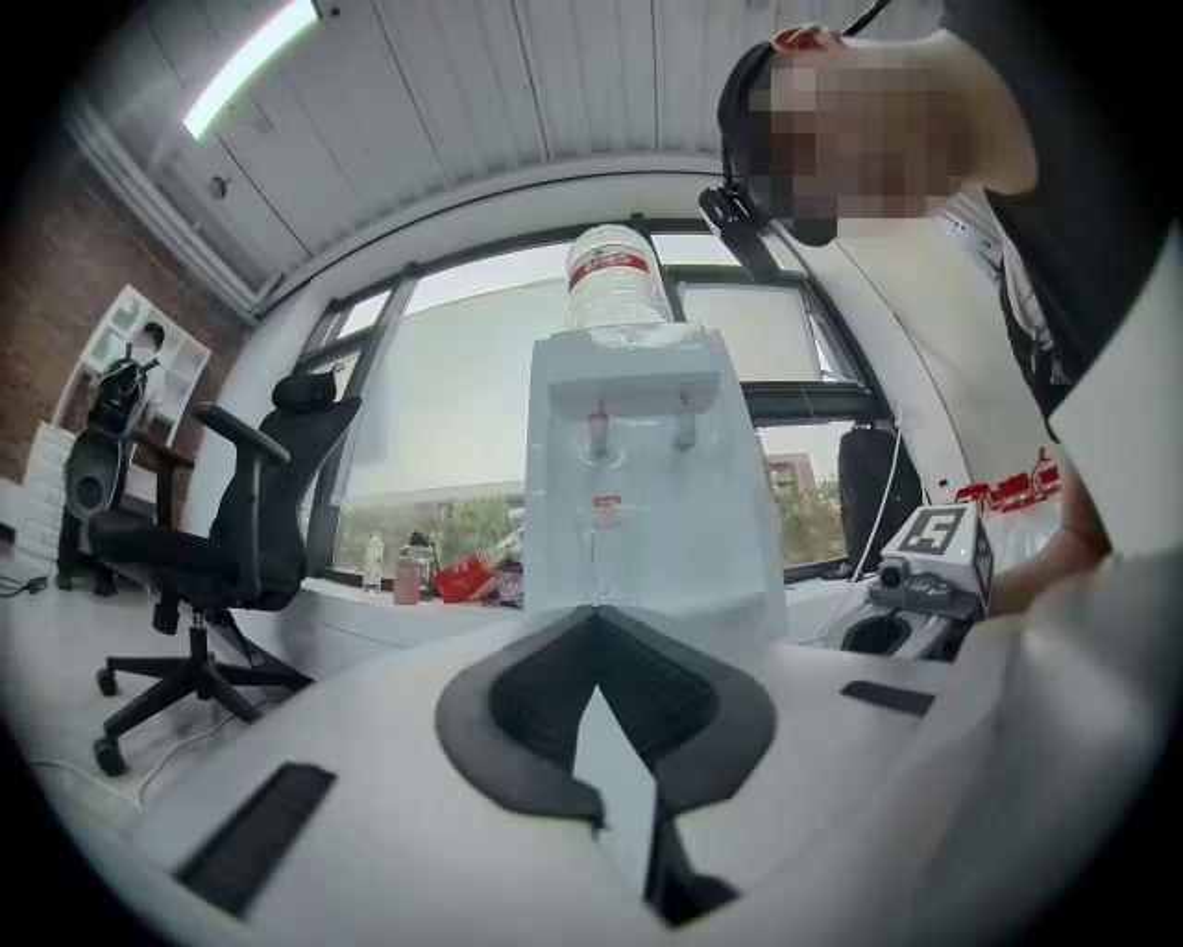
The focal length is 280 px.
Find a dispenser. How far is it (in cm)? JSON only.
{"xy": [647, 498], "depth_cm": 34.6}
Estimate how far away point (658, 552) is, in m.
0.318
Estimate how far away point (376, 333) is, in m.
1.349
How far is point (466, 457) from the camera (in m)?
1.097
